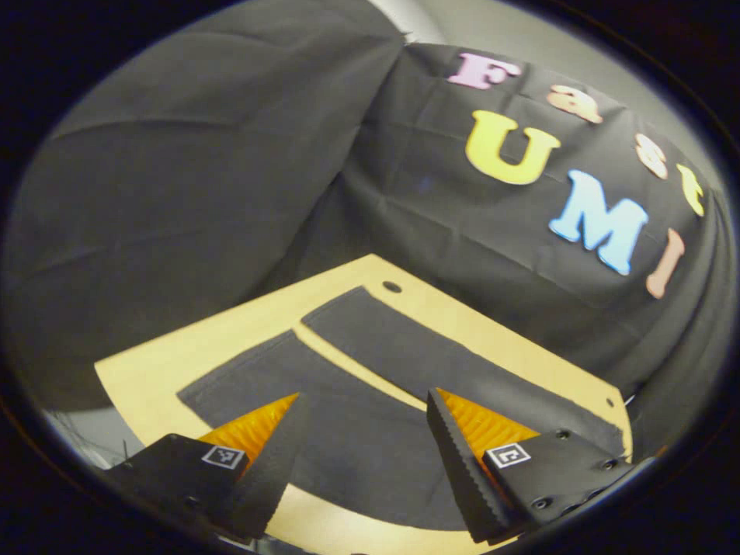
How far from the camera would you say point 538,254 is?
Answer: 68.7 cm or so.
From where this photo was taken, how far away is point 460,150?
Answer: It's roughly 67.5 cm from the lens.
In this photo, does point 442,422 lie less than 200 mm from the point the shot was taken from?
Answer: yes
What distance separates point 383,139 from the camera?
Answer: The depth is 71.9 cm.
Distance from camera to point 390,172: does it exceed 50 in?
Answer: no
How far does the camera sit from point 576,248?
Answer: 64.7 cm or so.
